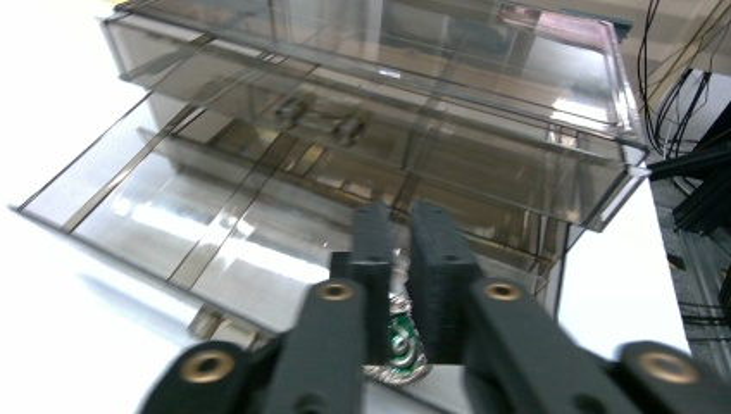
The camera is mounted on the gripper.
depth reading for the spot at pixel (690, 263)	109.0 centimetres
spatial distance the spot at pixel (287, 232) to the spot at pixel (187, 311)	6.7 centimetres
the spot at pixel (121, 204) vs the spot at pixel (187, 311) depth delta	4.2 centimetres
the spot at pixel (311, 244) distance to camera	21.6 centimetres
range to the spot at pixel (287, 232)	22.0 centimetres
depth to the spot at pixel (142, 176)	24.2 centimetres
